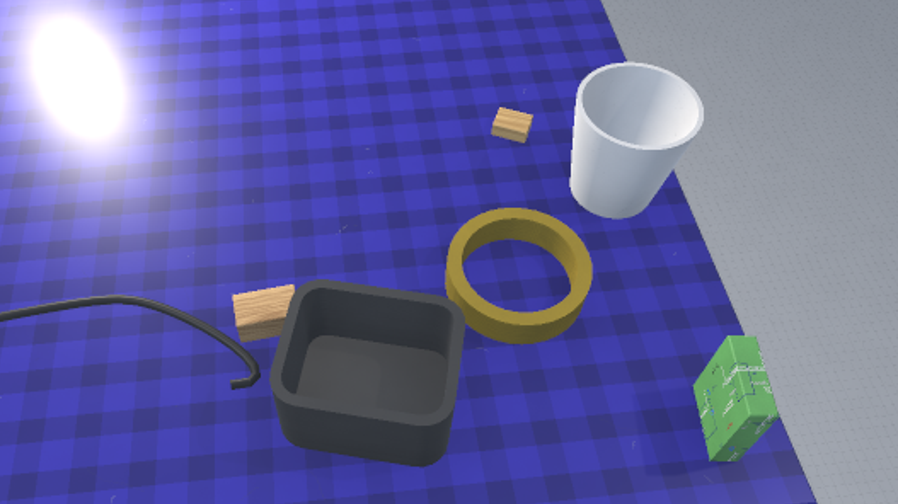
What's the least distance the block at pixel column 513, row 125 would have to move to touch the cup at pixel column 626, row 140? 1.7 in
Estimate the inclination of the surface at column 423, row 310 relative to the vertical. 1°
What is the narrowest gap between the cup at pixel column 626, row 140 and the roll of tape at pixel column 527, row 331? 1.4 in
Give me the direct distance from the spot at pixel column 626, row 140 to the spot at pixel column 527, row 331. 7.2 in
